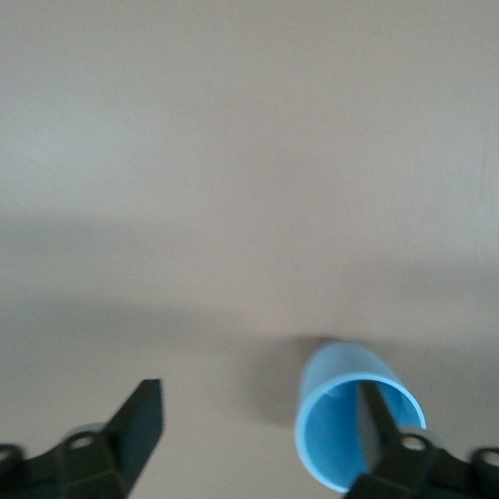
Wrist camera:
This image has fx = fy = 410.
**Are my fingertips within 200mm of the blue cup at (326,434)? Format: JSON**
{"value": true}

